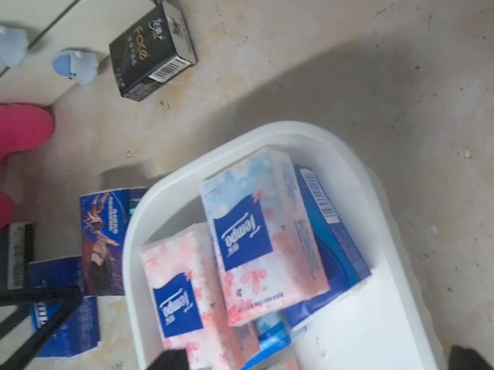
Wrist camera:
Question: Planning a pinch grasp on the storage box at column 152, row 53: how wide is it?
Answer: Approx. 0.07 m.

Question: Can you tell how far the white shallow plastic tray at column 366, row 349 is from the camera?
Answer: Approx. 0.23 m.

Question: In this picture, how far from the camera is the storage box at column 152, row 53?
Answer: Approx. 0.28 m.

